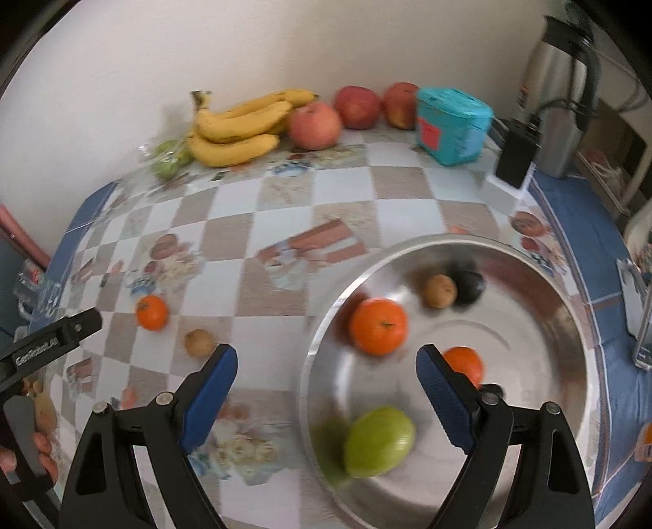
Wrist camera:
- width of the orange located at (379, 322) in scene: 3.9 centimeters
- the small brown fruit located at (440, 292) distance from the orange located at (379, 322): 5.6 centimeters
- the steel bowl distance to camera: 15.9 centimeters
